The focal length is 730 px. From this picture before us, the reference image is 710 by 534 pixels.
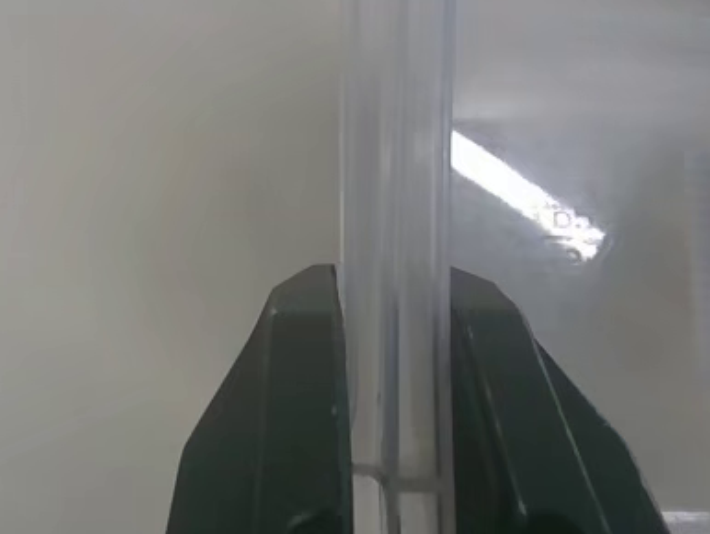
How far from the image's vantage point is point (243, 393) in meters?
0.069

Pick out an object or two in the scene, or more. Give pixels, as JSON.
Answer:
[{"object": "clear wall", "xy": [398, 58]}]

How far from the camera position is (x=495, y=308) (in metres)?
0.079

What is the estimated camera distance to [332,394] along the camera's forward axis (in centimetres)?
6.7

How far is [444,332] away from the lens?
82 millimetres

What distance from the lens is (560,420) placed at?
67 millimetres

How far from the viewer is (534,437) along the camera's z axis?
0.214 ft

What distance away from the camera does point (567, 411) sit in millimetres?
67

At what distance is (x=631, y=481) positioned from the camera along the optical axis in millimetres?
64
